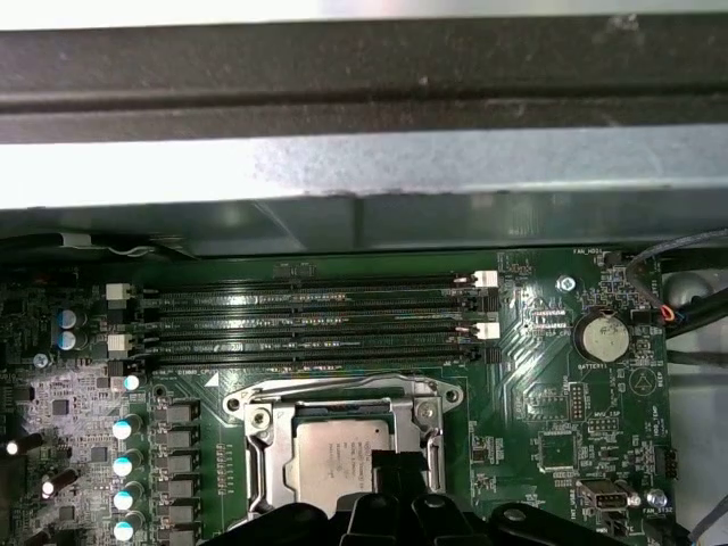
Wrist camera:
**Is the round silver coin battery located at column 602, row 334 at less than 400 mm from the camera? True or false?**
true

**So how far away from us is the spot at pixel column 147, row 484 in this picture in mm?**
192

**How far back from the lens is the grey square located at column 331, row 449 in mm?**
185

